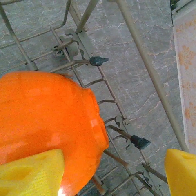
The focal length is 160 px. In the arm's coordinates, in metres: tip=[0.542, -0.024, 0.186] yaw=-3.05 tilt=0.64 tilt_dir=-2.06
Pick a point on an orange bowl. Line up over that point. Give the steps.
Orange bowl: at (42, 122)
Spot straight below the gripper: (102, 147)
Gap right in the picture: about -0.039 m
Gap up in the picture: about 0.021 m
Picture right, in the arm's axes = (cos(yaw), sin(yaw)) = (cos(-3.05), sin(-3.05)) = (-0.996, -0.091)
Picture up, in the arm's axes = (-sin(yaw), cos(yaw)) = (0.091, -0.996)
Move = gap right * picture right + gap up * picture up = -0.039 * (-0.996, -0.091) + 0.021 * (0.091, -0.996) = (0.041, -0.017) m
New position = tip + move = (0.542, -0.024) + (0.041, -0.017) = (0.583, -0.041) m
Distance to move = sqrt(0.041^2 + (-0.017)^2) = 0.044 m
Lined up to begin with (within 0.02 m)? 0.044 >= 0.02, so no
